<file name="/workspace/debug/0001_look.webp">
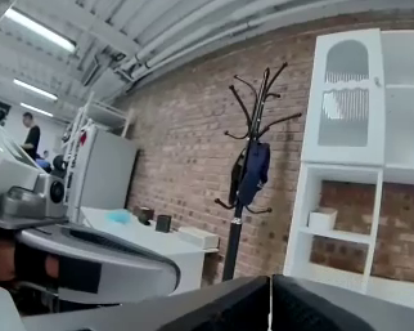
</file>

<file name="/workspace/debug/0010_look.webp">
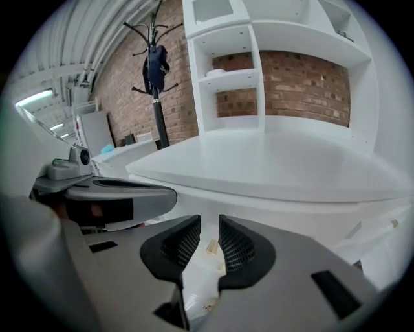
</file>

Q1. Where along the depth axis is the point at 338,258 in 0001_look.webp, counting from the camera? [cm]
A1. about 70.9 cm

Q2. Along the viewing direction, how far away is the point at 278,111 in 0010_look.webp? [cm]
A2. about 51.4 cm

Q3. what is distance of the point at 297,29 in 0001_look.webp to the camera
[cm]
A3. about 127.3 cm

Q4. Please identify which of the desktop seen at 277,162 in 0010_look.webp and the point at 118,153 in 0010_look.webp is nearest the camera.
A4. the desktop seen at 277,162 in 0010_look.webp

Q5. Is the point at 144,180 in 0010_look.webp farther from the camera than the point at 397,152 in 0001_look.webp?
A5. no

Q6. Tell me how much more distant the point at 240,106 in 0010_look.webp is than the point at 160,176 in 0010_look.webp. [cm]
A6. about 45.3 cm

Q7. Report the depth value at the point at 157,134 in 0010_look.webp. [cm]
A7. about 89.2 cm

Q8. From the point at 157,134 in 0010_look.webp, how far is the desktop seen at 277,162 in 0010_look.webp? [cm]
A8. about 103.2 cm

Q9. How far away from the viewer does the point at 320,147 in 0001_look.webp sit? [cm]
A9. about 62.1 cm

